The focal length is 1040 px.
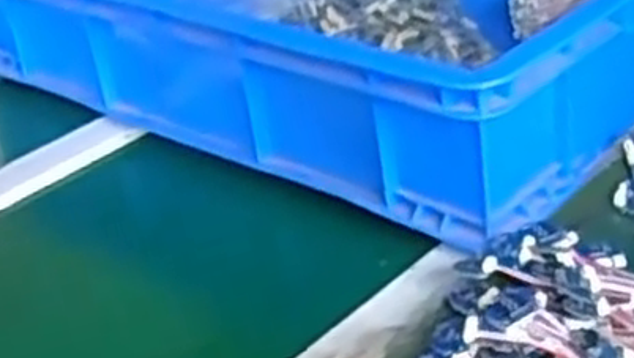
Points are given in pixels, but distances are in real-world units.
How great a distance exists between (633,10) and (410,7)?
233 millimetres

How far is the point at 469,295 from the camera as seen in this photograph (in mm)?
572

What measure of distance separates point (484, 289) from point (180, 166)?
37.2cm

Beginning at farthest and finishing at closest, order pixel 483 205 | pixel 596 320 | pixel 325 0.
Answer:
1. pixel 325 0
2. pixel 483 205
3. pixel 596 320

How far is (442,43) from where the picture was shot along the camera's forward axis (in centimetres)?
80.5

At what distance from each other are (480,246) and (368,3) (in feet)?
1.008

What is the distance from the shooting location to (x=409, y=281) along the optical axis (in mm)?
609

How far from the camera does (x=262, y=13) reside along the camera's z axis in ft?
2.773

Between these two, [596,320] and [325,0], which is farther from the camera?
[325,0]

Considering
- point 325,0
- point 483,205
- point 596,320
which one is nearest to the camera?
point 596,320

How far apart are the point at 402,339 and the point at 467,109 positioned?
0.426 feet

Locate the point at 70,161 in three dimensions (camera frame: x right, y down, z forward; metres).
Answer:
(-0.189, -0.014, 0.809)

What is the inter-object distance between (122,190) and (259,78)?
8.59 inches

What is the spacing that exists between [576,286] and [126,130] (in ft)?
1.353

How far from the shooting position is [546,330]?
535mm

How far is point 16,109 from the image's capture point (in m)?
0.967

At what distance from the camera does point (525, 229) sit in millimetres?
618

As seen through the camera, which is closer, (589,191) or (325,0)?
(589,191)

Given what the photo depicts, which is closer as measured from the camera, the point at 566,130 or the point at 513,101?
the point at 513,101

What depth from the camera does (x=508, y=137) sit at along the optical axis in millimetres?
597

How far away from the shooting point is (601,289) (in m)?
0.554

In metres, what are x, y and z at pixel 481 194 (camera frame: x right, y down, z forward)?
(0.095, 0.009, 0.602)

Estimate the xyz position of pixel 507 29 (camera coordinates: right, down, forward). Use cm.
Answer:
(16.8, -13.2, 91.1)
